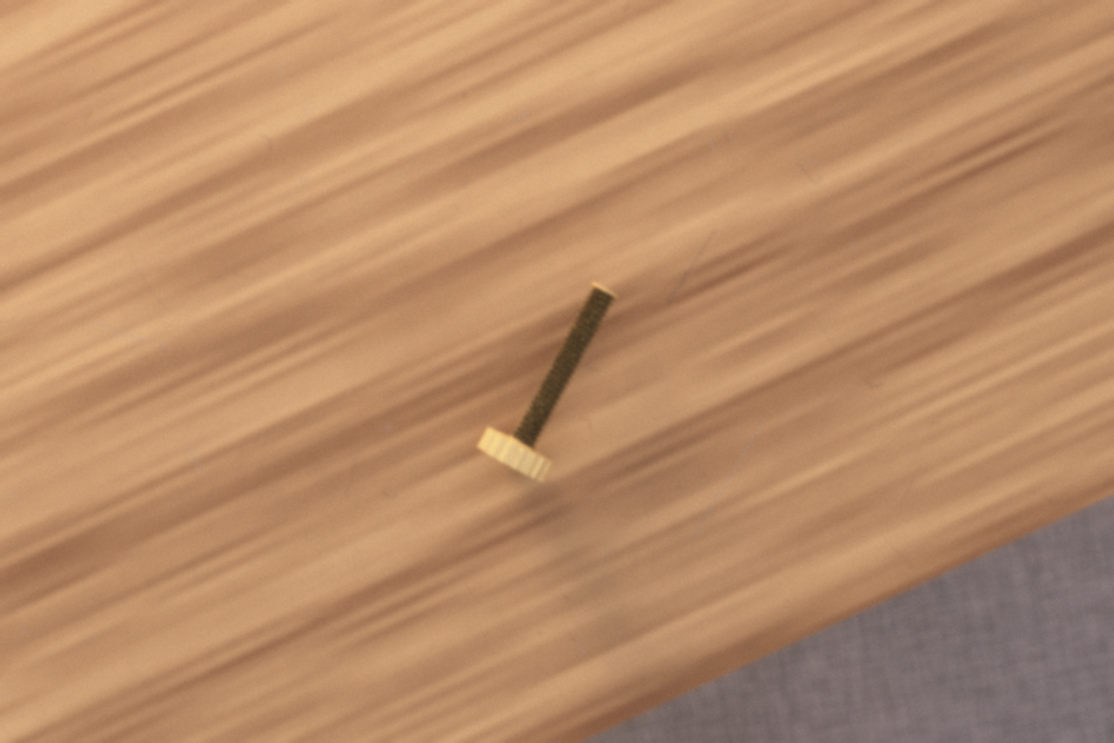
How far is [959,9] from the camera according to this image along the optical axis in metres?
0.284

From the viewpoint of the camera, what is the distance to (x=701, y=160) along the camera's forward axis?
0.932 ft

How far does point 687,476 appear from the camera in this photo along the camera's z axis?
28.4 cm

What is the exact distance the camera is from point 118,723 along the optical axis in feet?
0.929

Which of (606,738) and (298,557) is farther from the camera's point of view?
(606,738)

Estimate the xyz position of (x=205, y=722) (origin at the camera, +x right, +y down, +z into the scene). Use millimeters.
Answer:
(-57, 57, 283)

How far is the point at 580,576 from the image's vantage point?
283 mm

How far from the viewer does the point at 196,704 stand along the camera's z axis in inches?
11.15

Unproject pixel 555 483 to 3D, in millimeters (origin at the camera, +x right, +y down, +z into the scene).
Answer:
(0, 18, 284)

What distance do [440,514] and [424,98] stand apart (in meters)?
0.067

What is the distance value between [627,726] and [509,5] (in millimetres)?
378

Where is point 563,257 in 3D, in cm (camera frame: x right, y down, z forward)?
(0.1, -1.8, 28.4)

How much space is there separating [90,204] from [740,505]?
11.6 centimetres

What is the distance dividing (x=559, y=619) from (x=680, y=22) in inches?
3.87

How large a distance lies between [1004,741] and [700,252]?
38.6 centimetres

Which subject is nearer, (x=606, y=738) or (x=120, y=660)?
(x=120, y=660)

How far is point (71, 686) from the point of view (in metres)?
0.283

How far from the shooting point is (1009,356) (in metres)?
0.284

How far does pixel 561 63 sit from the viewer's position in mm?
284

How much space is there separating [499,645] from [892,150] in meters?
0.102
